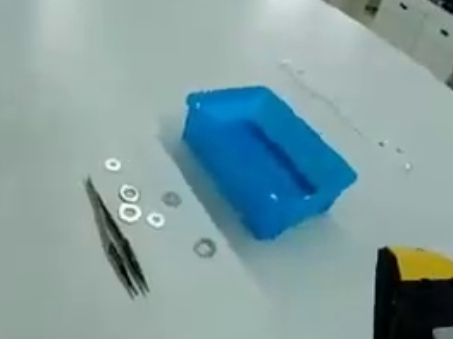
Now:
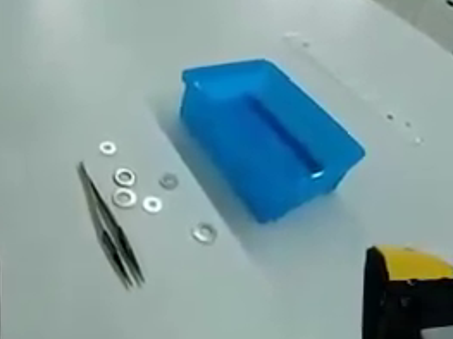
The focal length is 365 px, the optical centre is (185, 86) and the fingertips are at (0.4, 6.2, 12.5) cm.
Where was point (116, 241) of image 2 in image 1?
[122, 254]
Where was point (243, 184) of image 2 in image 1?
[242, 203]
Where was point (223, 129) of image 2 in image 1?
[223, 151]
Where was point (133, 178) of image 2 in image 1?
[137, 194]
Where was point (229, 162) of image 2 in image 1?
[229, 182]
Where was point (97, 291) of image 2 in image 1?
[102, 301]
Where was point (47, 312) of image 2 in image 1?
[55, 320]
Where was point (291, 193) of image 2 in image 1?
[287, 213]
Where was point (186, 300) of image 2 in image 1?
[189, 310]
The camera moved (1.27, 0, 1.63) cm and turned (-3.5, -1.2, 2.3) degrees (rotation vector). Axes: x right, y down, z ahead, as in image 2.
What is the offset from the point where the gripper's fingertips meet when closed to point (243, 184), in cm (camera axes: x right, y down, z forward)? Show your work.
Same point in image 1: (242, 203)
Lens distortion: too large to triangulate
Estimated depth ≈ 31.4 cm
Right of the camera ≈ 5.2 cm
Down from the camera ≈ 8.8 cm
Offset = (right, down, depth) − fingertips = (5.2, 8.8, 31.4) − (0.4, 6.2, 12.5) = (4.8, 2.6, 18.9) cm
Between the fingers? no
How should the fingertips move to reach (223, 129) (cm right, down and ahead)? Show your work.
Same point in image 1: (223, 151)
Lens distortion: too large to triangulate
Estimated depth ≈ 32.9 cm
Right of the camera = (x − centre x) × depth / focal length = (223 − 185) × 32.9 / 365 = 3.4 cm
Down from the camera = (y − centre y) × depth / focal length = (129 − 86) × 32.9 / 365 = 3.9 cm
Offset = (right, down, depth) − fingertips = (3.4, 3.9, 32.9) − (0.4, 6.2, 12.5) = (3.0, -2.3, 20.4) cm
Between the fingers? no
